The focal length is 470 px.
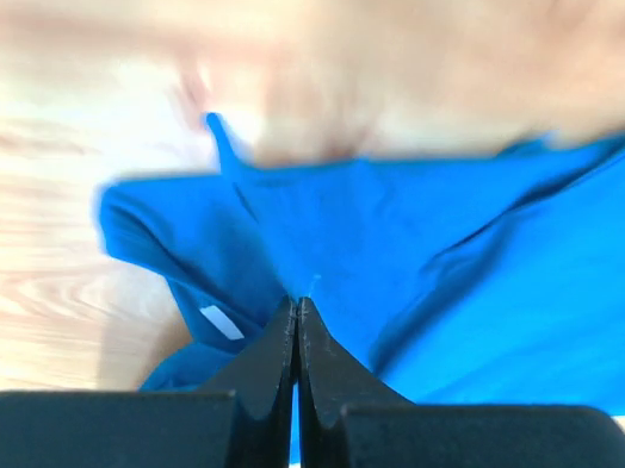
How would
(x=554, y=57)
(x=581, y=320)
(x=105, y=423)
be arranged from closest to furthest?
(x=105, y=423), (x=554, y=57), (x=581, y=320)

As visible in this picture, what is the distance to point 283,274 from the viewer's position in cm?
24.9

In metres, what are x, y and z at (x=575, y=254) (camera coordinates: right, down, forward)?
(0.154, 0.012, 0.275)

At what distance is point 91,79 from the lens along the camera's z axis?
239 millimetres

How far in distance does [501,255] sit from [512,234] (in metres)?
0.014

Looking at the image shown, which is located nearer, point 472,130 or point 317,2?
point 317,2

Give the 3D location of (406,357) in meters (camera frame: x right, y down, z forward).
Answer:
(0.055, 0.073, 0.271)

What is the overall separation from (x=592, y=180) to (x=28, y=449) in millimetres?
296

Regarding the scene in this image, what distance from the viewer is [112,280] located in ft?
0.859

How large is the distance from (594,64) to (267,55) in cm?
18.3

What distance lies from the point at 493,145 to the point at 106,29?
21.8 centimetres

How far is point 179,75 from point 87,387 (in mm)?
190

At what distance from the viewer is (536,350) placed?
29.3 cm

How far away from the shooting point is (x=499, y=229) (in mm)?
266

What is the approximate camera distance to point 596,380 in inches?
12.02

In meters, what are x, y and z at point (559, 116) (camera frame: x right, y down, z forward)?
(0.142, -0.068, 0.270)

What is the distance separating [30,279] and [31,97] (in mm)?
100

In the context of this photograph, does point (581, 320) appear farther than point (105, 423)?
Yes

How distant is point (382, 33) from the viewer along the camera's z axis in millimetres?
250

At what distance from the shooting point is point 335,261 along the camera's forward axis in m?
0.259

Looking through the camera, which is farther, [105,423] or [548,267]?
[548,267]

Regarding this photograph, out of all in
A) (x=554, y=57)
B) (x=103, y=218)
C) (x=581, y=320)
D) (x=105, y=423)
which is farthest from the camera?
(x=581, y=320)

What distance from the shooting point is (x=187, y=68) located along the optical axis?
0.243 metres
